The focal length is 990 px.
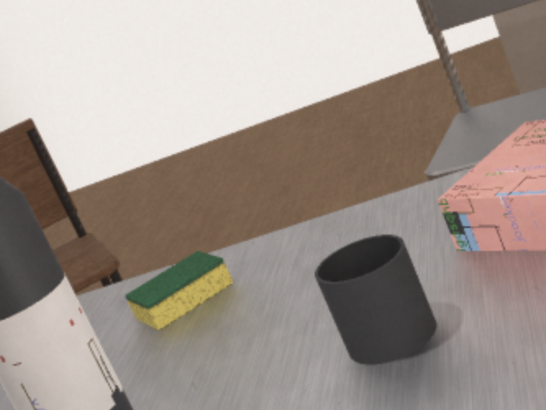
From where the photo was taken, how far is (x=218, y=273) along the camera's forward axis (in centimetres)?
109.4

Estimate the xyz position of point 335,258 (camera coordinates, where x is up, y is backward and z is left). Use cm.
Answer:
(-4.6, -85.5, -5.3)

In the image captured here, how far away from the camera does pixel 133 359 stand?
1.022 metres

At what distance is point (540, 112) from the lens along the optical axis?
7.741ft

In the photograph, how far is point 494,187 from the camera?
0.904 metres

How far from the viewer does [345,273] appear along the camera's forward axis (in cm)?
86.1

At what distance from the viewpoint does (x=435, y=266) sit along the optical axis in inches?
36.97

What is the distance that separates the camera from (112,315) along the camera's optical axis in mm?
1166

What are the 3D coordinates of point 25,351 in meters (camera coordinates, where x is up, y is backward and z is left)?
(-0.118, -0.800, 0.200)

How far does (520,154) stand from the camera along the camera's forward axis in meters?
0.952

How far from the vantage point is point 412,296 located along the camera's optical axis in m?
0.806
